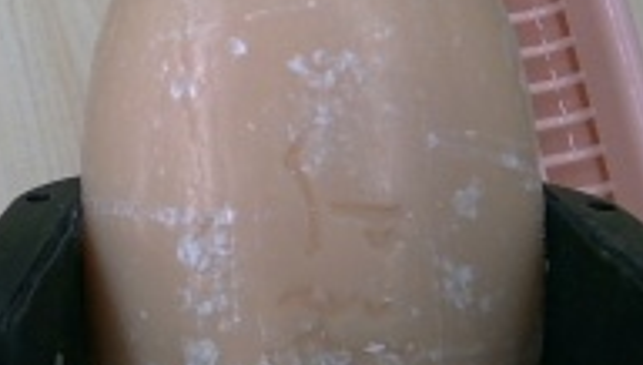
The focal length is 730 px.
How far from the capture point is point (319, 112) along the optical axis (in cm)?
6.9

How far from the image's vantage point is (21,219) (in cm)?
7.8

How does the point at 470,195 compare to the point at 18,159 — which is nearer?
the point at 470,195

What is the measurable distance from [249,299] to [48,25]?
146mm

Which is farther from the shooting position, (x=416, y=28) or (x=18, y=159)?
(x=18, y=159)

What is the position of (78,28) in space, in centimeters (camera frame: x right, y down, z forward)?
(-6.5, -4.1, 18.9)

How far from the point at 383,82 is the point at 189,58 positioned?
1.9cm

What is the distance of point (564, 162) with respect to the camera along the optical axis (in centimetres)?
19.4

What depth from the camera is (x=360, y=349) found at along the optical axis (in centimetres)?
7.0

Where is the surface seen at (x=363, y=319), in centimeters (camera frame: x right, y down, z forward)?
(0.4, 1.3, 7.0)

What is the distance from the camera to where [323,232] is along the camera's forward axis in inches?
2.73

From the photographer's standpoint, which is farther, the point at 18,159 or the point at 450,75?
the point at 18,159

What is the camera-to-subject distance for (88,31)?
19.0cm

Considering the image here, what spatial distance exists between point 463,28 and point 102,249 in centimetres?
4.4

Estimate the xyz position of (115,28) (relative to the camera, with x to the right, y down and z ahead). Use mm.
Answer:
(-22, -17, 76)

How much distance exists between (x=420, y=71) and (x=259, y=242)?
0.074 feet

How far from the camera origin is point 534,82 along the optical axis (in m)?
0.195

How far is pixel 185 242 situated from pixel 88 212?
0.015 metres

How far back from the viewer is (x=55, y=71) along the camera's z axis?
187mm

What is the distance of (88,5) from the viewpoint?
19.1 cm
